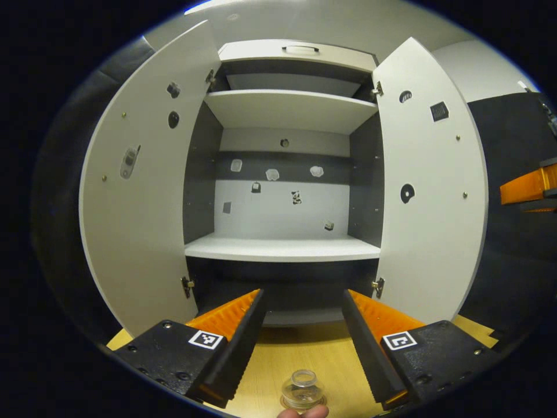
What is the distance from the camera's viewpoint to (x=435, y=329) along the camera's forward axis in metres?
0.047

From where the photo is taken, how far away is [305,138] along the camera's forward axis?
64.3cm

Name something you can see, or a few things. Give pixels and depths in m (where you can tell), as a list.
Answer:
- glass jar [303, 402]
- shelf [283, 248]: 0.459 m
- hinges [378, 285]: 0.358 m
- table [306, 354]

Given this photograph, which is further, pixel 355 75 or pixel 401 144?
pixel 355 75

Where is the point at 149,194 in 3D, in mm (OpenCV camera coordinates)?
(-209, -26, 245)

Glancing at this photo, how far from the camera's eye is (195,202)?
47.7 centimetres

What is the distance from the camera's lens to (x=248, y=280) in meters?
0.602

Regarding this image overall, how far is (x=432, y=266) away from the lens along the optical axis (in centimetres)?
21.0

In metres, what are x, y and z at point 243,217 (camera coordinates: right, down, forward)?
(-0.126, 0.036, 0.651)

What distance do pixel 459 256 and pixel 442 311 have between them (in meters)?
0.108

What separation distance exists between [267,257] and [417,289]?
0.312 m

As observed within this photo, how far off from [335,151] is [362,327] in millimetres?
676

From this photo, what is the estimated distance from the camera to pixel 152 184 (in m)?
0.252

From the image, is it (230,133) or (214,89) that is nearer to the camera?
(214,89)

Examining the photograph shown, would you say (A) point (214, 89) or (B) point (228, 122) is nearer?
(A) point (214, 89)

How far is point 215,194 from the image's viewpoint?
0.643 m

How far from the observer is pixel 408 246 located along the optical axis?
28.1 centimetres

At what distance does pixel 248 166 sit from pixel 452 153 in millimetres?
598
